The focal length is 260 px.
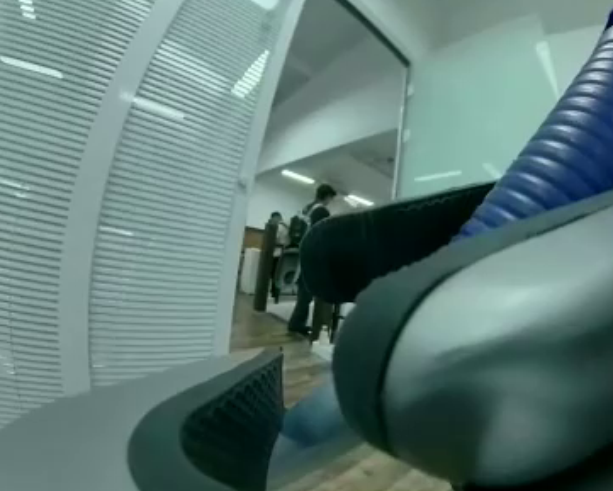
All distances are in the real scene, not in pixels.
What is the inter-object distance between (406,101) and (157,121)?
5.223 ft

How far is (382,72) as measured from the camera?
8.032 ft

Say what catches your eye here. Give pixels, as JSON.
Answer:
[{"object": "grip", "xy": [595, 121]}]

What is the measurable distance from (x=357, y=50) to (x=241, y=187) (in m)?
3.197

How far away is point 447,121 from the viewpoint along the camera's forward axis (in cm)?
130.9

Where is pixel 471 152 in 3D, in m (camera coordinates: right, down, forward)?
(0.906, -0.516, 1.181)

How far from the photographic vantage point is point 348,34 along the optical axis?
272.3 centimetres

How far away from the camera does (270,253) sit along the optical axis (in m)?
4.108

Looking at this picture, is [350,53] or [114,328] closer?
[114,328]

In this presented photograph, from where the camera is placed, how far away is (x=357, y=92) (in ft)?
9.079

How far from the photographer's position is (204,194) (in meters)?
0.877

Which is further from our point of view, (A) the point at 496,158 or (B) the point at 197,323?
(A) the point at 496,158

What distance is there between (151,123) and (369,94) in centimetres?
260.4

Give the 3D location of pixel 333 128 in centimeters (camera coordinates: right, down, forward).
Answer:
(32.4, -150.5, 306.5)

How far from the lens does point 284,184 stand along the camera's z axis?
479.2cm

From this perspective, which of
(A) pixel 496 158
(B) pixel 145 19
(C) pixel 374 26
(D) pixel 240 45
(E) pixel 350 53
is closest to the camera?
(B) pixel 145 19

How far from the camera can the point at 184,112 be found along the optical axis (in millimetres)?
805

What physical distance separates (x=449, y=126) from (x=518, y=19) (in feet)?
2.793
